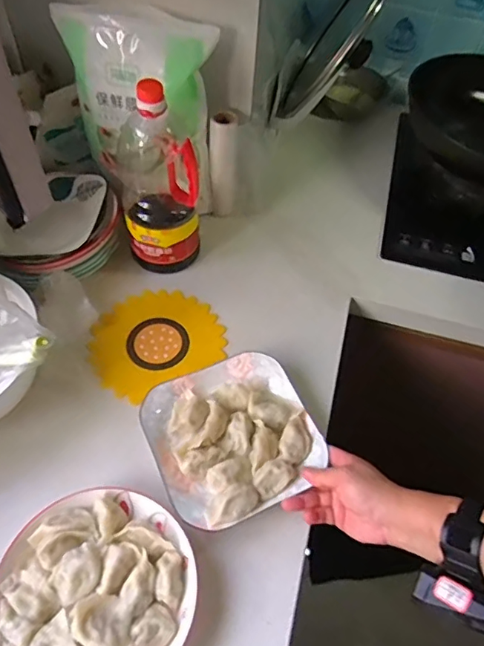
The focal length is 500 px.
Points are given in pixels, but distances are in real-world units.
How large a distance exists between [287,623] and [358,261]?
20.61 inches

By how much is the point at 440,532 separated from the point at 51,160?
0.734m

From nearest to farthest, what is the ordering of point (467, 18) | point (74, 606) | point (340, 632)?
point (74, 606) < point (467, 18) < point (340, 632)

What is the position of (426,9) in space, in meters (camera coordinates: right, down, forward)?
(0.342, -0.582, 0.933)

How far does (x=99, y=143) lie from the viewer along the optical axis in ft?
2.460

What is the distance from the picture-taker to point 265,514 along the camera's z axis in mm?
572

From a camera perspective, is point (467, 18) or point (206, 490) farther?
point (467, 18)

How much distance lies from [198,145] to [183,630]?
61.6 centimetres

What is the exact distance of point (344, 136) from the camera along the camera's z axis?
994mm

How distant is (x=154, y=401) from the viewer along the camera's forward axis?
0.623m

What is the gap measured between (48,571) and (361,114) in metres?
0.952

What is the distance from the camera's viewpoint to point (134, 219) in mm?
703

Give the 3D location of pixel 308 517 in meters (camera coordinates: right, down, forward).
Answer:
(0.072, 0.212, 0.548)

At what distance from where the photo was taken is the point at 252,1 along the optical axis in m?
0.630

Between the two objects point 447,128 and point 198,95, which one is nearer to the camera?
point 198,95

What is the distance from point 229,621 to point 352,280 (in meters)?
0.497

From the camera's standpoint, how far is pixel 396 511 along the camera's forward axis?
1.627 feet

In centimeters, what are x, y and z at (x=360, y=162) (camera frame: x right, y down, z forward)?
(22.6, -30.6, 96.1)

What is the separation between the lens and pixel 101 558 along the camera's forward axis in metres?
0.519

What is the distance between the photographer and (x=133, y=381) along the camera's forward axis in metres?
0.669

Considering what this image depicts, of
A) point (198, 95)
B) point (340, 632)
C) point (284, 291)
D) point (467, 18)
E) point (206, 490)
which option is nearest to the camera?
point (206, 490)

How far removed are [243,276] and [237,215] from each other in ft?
0.370

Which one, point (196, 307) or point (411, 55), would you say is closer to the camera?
point (196, 307)
